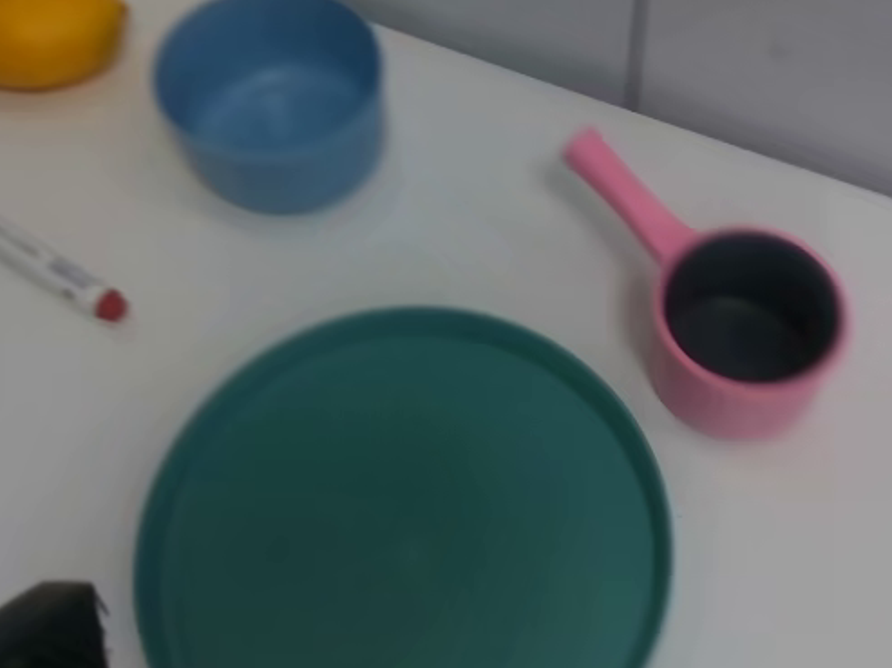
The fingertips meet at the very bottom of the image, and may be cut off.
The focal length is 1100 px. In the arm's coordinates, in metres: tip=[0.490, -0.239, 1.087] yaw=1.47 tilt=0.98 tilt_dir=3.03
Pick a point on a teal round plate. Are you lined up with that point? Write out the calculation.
Teal round plate: at (402, 567)
Spot straight below the gripper: below the picture
Offset right in the picture ≈ -0.045 m
Offset up in the picture ≈ 0.153 m
Picture right, in the arm's axes = (cos(yaw), sin(yaw)) = (cos(1.47), sin(1.47)) = (0.101, 0.995)
Picture up, in the arm's axes = (-sin(yaw), cos(yaw)) = (-0.995, 0.101)
Move = offset right × picture right + offset up × picture up = -0.045 × (0.101, 0.995) + 0.153 × (-0.995, 0.101) = (-0.157, -0.029) m
Target = tip + move = (0.490, -0.239) + (-0.157, -0.029) = (0.333, -0.268) m
Length of the move = √((-0.157)² + (-0.029)²) = 0.160 m
Lined up (within 0.02 m)? 0.160 ≥ 0.02, so no
